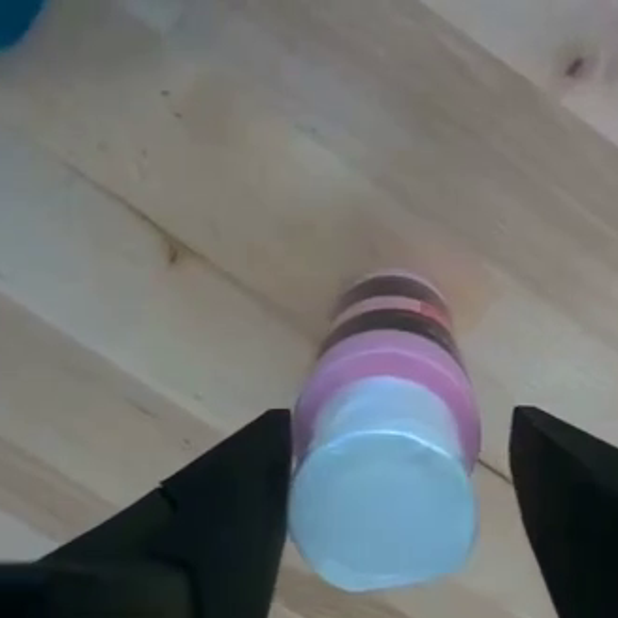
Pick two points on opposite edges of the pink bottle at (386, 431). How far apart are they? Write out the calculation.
Actual span ~ 3.0 cm
Edge pixels: (293, 428), (480, 435)
Apparent span = sqrt((480 - 293)**2 + (435 - 428)**2) = 187 px
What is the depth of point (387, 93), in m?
0.162
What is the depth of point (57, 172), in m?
0.175
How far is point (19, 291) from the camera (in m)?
0.186
